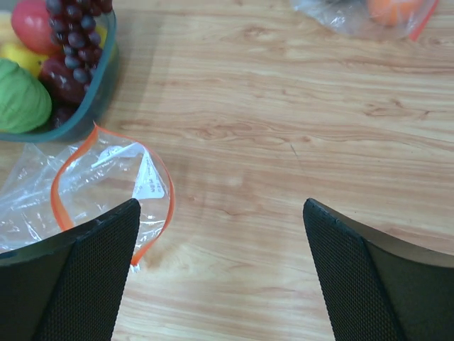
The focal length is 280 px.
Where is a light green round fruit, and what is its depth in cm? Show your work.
Location: (25, 102)
Edge pixels: (25, 70), (25, 131)
Span in the image = 131 - 70 = 61 px
Real span: about 7.8 cm
Depth = focal length * real span / span in the image = 280 * 7.8 / 61 = 35.8 cm
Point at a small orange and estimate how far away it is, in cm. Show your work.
Location: (385, 12)
Edge pixels: (369, 13), (416, 13)
Span in the image = 416 - 369 = 47 px
Real span: about 6.6 cm
Depth = focal length * real span / span in the image = 280 * 6.6 / 47 = 39.3 cm
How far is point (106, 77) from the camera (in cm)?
40.1
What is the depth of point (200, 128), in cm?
41.4
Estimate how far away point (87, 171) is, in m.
0.332
